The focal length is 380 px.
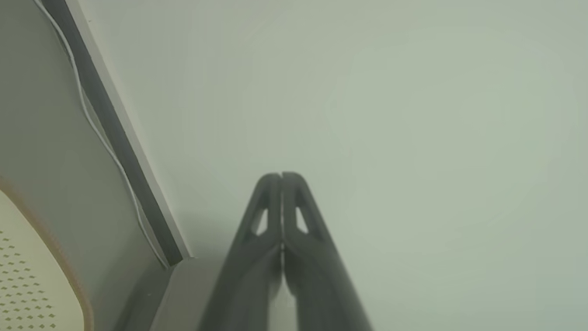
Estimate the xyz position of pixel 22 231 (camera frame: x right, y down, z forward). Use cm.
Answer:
(-32.2, 7.9, 44.2)

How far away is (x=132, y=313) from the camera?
85.3 cm

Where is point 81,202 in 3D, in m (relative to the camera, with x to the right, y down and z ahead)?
(-0.418, 0.073, 0.744)

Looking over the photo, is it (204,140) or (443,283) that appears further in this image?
(443,283)

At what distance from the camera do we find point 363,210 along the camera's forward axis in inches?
35.22

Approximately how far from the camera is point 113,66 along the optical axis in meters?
0.761

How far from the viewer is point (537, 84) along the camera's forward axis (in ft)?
2.278

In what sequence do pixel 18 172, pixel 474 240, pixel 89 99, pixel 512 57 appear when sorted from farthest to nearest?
pixel 474 240 > pixel 89 99 > pixel 512 57 > pixel 18 172

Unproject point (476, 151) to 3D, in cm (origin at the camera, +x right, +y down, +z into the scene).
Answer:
(38.1, -2.9, 78.2)

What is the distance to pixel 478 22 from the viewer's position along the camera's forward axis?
648mm

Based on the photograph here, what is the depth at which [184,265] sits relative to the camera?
852 mm

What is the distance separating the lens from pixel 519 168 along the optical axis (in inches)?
31.09

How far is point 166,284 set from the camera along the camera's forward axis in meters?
0.817

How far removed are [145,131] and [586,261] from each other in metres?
1.070

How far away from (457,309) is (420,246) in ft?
0.842

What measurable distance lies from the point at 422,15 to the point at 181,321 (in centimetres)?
71.1

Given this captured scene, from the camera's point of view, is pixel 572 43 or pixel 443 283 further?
pixel 443 283

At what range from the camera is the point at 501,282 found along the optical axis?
96.0 centimetres

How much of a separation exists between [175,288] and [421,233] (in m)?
0.574

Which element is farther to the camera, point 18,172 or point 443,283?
point 443,283

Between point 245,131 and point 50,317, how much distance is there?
0.475 metres

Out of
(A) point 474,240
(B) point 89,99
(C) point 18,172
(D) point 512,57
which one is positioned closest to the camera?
(C) point 18,172

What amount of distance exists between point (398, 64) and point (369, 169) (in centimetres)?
23.8
